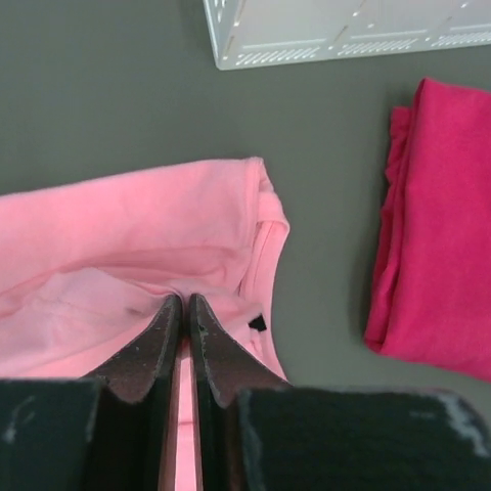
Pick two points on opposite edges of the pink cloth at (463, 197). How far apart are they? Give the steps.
Actual size ~ 19.5 cm
Opposite edges: (443, 366), (477, 90)
Apparent size = sqrt((477 - 443)**2 + (366 - 90)**2) = 278 px
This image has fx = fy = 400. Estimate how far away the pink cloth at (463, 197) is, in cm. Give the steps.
Distance = focal length * actual size / apparent size = 400 * 19.5 / 278 = 28.1 cm
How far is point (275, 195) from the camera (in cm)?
27.8
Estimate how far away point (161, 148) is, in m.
0.281
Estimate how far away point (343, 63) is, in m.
0.308
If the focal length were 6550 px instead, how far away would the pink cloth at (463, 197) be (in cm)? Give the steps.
Distance = focal length * actual size / apparent size = 6550 * 19.5 / 278 = 459.4 cm
